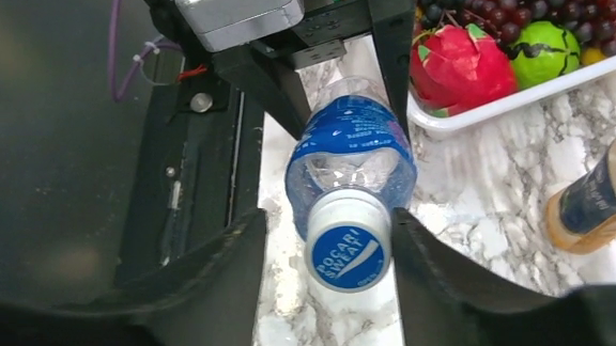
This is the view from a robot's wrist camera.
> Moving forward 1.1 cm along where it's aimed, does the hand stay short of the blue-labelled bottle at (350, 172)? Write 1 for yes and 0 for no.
1
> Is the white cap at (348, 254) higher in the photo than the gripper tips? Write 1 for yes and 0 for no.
0.
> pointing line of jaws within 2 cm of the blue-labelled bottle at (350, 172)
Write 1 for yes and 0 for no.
1
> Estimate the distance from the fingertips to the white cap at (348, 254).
The gap from the gripper tips to the white cap at (348, 254) is around 0.015 m.
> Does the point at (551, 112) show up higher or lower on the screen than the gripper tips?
In the image, the point at (551, 112) appears higher than the gripper tips.
